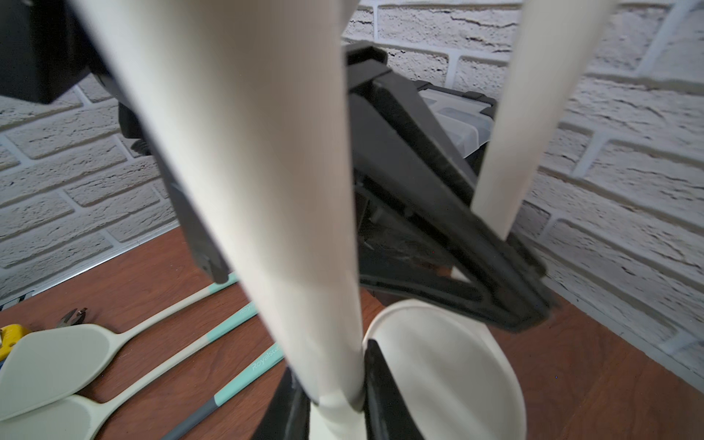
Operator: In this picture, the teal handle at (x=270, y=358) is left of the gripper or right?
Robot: Left.
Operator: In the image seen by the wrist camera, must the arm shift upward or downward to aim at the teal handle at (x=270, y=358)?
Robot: Down.
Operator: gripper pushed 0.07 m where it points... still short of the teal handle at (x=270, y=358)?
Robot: Yes.
